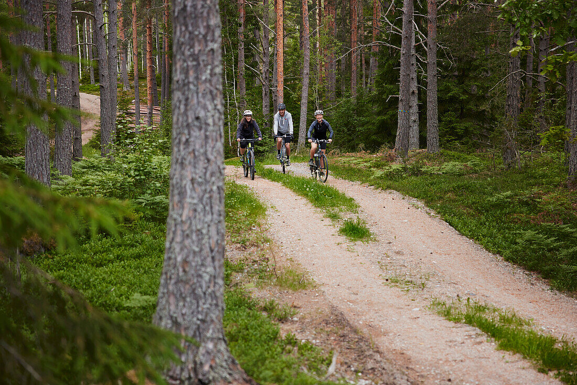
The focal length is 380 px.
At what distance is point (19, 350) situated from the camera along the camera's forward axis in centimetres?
228

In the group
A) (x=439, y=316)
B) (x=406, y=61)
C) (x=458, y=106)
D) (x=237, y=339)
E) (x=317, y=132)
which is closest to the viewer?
(x=237, y=339)

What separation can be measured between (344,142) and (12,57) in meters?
24.2

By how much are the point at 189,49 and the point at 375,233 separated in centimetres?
691

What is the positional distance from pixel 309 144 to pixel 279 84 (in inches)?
262

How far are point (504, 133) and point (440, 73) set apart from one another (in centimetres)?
830

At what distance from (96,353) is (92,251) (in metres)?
5.20

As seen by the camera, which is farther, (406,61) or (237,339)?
(406,61)

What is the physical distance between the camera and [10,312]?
340 centimetres

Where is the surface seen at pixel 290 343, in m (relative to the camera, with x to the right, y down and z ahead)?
(0.02, 1.88, 4.70)

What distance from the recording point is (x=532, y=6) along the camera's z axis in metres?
6.17

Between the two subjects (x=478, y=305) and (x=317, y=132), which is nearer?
(x=478, y=305)

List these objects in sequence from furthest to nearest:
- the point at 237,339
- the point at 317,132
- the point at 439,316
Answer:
the point at 317,132 → the point at 439,316 → the point at 237,339

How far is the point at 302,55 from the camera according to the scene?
3072 cm

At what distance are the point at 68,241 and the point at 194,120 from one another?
1650 millimetres

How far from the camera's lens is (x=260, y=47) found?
31.4 m

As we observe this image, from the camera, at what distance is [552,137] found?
658 centimetres

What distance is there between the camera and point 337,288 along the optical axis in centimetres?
649

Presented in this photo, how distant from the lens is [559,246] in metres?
8.39

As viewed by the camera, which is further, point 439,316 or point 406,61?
point 406,61

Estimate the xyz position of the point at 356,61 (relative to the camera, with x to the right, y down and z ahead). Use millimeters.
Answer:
(5689, -11004, 31703)

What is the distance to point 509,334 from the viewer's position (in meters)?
5.04

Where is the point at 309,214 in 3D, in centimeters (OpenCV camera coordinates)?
(56, 59, 1031)
